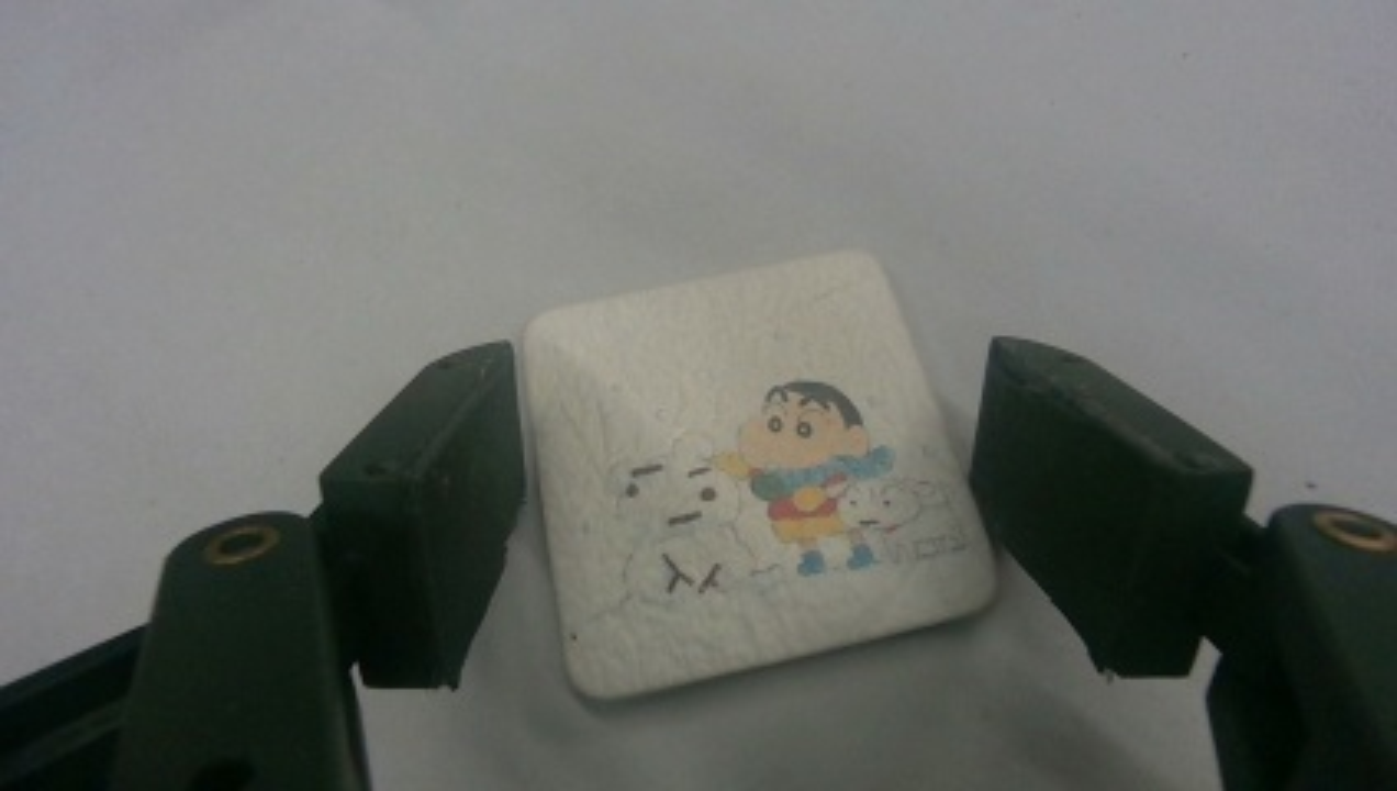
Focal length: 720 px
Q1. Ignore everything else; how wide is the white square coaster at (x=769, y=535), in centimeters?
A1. About 6 cm.

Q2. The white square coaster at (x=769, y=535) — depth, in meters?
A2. About 0.09 m.

